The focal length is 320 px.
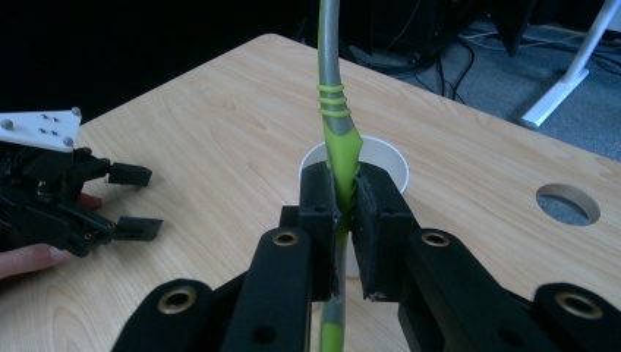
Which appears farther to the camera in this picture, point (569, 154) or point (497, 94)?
point (497, 94)

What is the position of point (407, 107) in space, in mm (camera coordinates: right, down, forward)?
(129, -89, 418)

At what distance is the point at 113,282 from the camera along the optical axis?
291 mm

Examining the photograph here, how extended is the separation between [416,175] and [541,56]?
1.683m

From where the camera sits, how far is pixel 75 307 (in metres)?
0.278

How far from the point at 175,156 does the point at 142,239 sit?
133 millimetres

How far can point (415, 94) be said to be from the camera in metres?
0.436

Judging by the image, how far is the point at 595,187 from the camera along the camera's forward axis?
0.305 metres

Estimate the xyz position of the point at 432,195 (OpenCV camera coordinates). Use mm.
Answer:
(123, 20, 319)

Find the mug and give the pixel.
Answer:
(388, 166)

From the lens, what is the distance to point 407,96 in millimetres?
436

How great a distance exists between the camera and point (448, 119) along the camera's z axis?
1.294ft

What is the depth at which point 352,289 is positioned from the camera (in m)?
0.263

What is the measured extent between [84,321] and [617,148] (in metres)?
1.537

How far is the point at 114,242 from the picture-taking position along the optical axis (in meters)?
0.321

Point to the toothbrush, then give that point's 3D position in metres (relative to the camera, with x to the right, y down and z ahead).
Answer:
(333, 94), at (0.007, -0.023, 0.089)

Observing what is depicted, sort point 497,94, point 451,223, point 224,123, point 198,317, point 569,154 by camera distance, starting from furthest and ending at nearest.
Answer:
point 497,94 → point 224,123 → point 569,154 → point 451,223 → point 198,317

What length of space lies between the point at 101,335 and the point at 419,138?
36.7 cm

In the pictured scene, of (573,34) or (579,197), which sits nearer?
(579,197)
